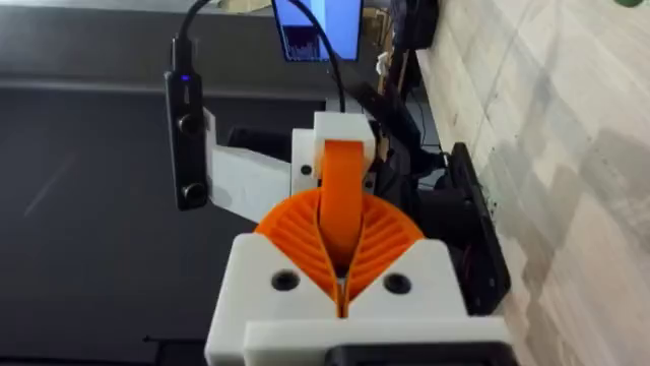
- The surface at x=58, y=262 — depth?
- Approx. 238 cm.
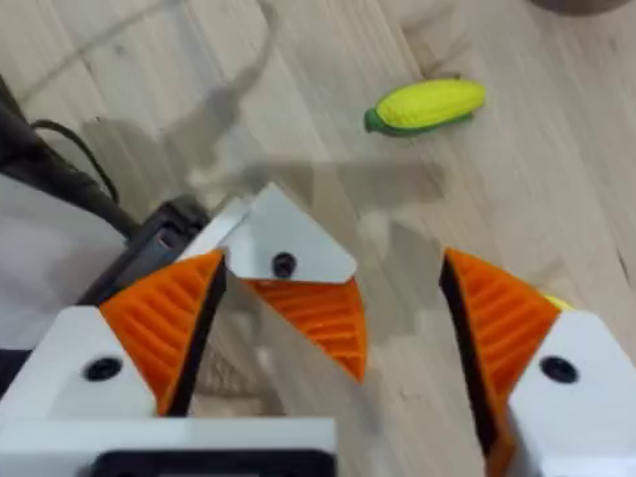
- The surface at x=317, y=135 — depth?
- Approx. 38 cm.
